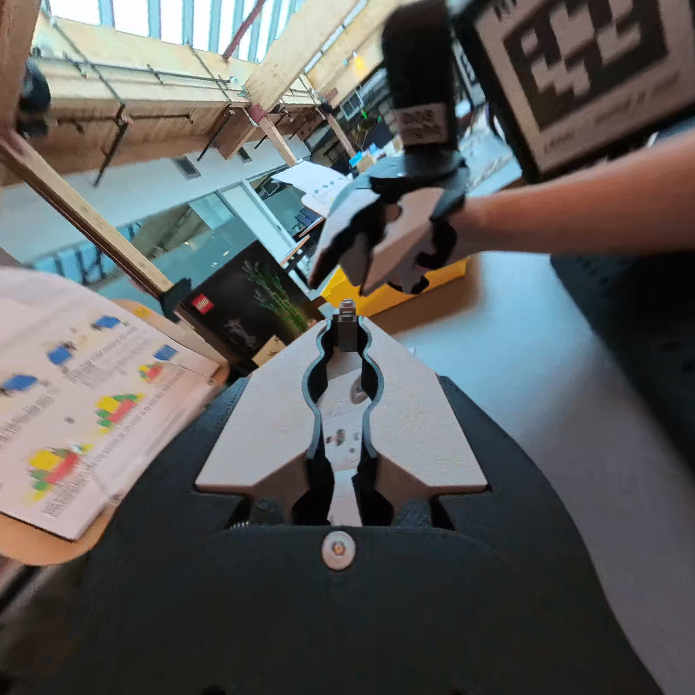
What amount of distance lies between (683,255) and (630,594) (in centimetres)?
27.1

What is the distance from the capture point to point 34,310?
0.424m

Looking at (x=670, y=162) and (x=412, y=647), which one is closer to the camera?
(x=412, y=647)

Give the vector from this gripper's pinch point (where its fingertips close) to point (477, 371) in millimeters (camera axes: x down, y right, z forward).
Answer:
(42, 149, 180)

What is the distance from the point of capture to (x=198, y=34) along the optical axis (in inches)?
195.26

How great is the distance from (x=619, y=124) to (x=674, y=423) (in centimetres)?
51.3

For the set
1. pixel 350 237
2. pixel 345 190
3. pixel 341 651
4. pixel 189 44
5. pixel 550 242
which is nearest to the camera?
pixel 341 651

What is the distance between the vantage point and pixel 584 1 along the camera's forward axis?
0.376 metres

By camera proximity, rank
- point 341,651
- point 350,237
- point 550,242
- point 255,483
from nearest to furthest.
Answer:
1. point 341,651
2. point 255,483
3. point 350,237
4. point 550,242

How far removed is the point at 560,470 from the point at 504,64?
0.596m

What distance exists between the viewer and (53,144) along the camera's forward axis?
3.649m

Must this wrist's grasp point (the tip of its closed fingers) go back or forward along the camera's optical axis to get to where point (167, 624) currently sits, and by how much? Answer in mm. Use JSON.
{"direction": "back", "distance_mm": 110}

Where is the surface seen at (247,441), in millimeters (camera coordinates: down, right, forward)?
(24, -25, 74)

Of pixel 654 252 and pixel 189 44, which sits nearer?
pixel 654 252

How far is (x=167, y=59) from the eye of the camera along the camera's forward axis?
4277mm

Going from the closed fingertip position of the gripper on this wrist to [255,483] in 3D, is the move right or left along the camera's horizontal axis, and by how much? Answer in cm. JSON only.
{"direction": "left", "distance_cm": 2.0}

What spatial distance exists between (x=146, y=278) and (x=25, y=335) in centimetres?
300.6

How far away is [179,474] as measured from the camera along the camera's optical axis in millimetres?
67

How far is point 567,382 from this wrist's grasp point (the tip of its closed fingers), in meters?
0.226

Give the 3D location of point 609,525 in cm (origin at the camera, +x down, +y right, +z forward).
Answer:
(10.8, 15.9, 17.6)

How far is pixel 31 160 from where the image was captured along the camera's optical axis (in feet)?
8.018

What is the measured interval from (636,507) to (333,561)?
22.1cm

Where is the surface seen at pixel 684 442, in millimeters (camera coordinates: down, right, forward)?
(56, 199, 172)

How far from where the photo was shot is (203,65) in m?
4.919

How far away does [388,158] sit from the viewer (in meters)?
0.251

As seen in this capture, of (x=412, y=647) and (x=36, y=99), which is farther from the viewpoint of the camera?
(x=36, y=99)

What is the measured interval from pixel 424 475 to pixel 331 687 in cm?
3.7
